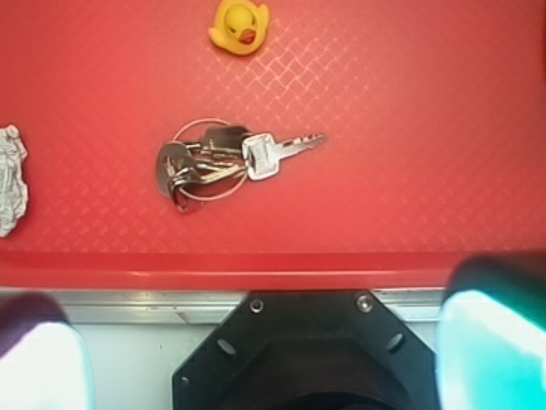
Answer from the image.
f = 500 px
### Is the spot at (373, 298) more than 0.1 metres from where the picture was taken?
Yep.

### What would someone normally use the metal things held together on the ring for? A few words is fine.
Opening and closing locks

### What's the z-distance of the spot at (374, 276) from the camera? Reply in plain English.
From the lens, the spot at (374, 276) is about 0.276 metres away.

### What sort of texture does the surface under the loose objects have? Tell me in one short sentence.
It has a raised crisscross pattern of small diamond shapes.

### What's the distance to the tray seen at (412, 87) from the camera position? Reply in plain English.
Along the camera's viewing axis, the tray seen at (412, 87) is 0.289 metres out.

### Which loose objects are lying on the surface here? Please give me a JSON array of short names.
["yellow rubber duck", "bunch of keys", "crumpled silvery-white object"]

